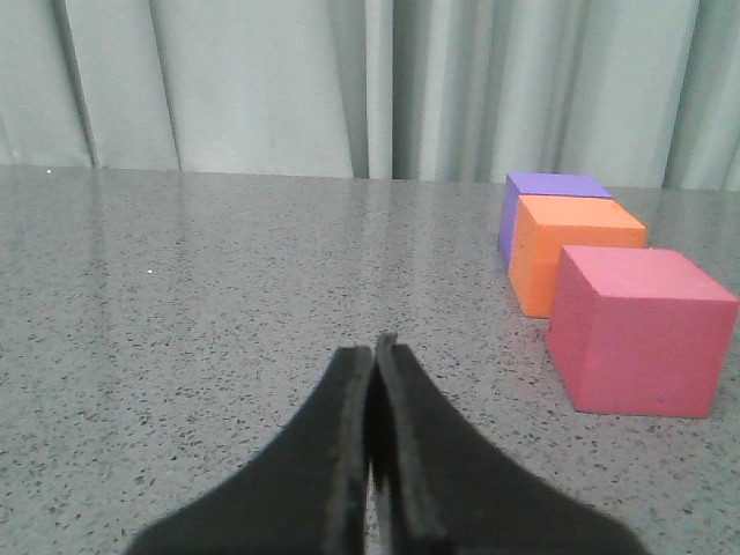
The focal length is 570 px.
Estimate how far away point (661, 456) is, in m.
0.233
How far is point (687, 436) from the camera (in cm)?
24.5
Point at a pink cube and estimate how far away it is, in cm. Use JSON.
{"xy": [641, 330], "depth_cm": 24.0}
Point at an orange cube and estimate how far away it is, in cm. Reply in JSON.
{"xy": [550, 222], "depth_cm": 32.6}
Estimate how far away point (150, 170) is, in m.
0.636
